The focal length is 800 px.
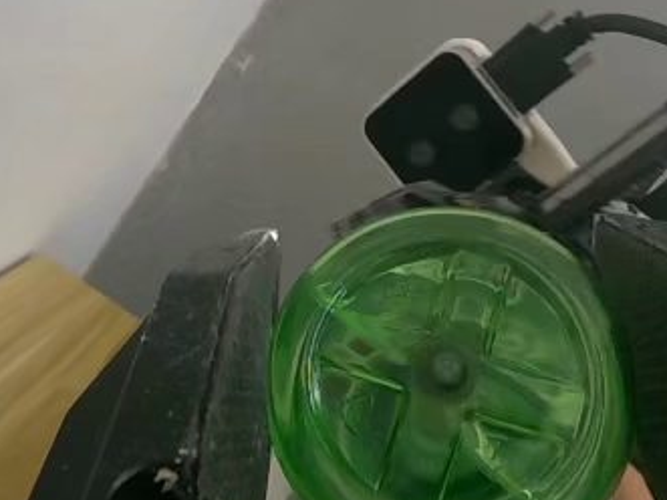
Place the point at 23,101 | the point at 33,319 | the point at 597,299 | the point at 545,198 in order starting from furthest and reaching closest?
the point at 33,319 > the point at 23,101 > the point at 545,198 > the point at 597,299

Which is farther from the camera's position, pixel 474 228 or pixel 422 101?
pixel 422 101

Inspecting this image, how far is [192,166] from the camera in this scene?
0.748m

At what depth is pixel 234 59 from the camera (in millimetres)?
704

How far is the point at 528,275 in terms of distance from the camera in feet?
0.320

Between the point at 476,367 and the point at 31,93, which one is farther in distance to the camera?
the point at 31,93

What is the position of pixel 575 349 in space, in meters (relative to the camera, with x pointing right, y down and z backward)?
(0.028, 0.012, -0.094)

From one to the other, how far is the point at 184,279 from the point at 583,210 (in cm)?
13.1

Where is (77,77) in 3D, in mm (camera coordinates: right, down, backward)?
(-132, -89, -413)

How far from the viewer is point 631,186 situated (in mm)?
191

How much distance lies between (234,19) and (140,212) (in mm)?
224

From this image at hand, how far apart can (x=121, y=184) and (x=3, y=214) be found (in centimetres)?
20.9

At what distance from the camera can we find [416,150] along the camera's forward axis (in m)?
0.244

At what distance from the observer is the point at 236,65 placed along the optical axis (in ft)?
2.318

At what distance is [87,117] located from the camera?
480mm

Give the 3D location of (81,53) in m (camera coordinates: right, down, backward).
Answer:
(-0.125, -0.097, -0.395)

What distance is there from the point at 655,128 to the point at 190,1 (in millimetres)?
377

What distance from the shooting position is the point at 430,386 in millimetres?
98

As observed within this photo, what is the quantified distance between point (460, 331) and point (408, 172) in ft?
0.498

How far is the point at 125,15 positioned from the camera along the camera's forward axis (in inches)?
16.18

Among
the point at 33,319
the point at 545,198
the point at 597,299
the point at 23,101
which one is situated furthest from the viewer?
the point at 33,319

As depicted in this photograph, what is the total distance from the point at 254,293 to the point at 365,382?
0.018 metres

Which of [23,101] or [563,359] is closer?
[563,359]
